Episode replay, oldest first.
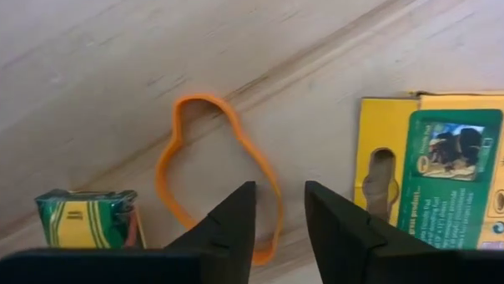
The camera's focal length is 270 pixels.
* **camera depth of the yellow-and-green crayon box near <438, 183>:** 3.8 inches
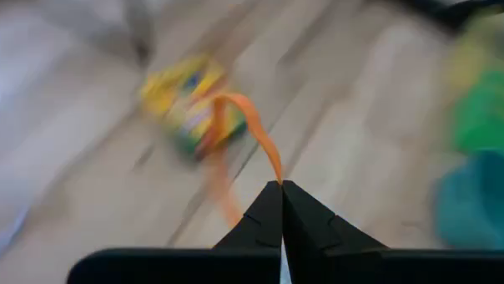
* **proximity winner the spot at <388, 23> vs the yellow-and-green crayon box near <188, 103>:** the yellow-and-green crayon box near <188, 103>
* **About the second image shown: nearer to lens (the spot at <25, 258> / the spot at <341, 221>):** the spot at <341, 221>
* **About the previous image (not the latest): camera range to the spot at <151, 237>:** 4.3 inches
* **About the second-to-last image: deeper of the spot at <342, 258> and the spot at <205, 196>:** the spot at <205, 196>
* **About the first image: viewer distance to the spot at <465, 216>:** 3.9 inches
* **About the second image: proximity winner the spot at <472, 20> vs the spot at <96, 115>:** the spot at <96, 115>
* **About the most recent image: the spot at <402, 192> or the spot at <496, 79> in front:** the spot at <402, 192>
